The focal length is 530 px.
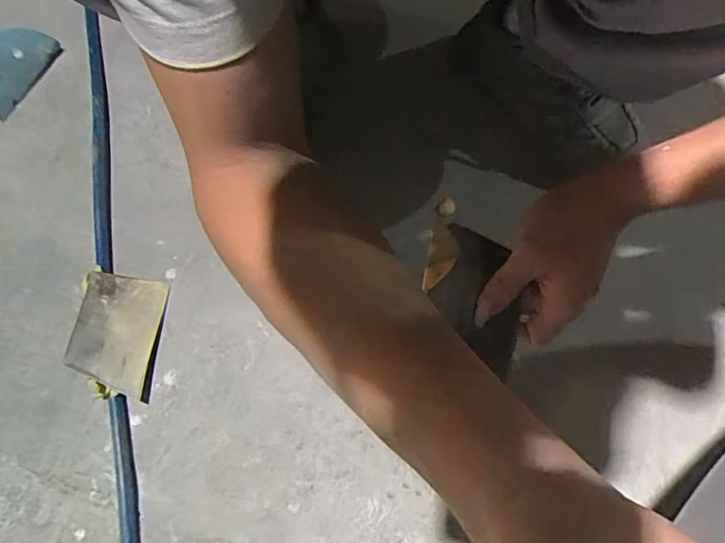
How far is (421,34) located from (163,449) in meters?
0.570

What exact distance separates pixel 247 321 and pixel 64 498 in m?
0.216

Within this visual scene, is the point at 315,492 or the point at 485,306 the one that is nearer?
the point at 485,306

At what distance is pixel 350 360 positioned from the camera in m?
0.229

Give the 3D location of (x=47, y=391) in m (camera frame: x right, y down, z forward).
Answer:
(-0.294, 0.112, 0.480)

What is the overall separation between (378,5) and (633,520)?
0.661 metres

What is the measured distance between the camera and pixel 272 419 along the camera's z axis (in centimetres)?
47.8

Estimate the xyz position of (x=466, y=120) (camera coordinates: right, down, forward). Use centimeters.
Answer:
(11.5, -16.8, 58.8)

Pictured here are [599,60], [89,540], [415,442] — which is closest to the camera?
[415,442]

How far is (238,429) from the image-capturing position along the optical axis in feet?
1.546

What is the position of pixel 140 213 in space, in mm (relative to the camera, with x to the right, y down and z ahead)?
(-241, -63, 559)

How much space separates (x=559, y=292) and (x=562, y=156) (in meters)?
0.242

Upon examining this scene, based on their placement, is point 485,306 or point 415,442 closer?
point 415,442

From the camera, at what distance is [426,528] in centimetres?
45.0

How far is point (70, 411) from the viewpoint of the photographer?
0.481 m

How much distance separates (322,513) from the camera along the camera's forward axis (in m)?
0.450

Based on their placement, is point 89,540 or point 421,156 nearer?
point 89,540

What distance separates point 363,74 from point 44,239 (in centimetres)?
42.7

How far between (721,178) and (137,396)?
48.3 cm

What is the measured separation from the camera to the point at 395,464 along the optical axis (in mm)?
469

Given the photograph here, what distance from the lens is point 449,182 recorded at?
0.580 metres

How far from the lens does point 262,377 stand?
1.616 ft

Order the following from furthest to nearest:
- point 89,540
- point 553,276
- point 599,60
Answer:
point 89,540
point 599,60
point 553,276
